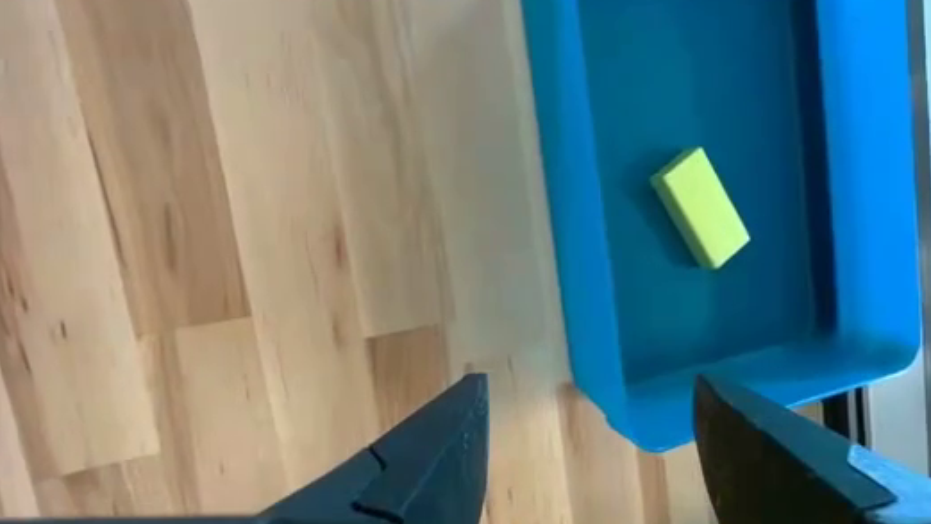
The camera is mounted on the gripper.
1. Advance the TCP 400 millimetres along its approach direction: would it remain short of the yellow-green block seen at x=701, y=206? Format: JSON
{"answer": false}
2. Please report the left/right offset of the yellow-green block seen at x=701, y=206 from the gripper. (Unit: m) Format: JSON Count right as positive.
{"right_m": 0.074}
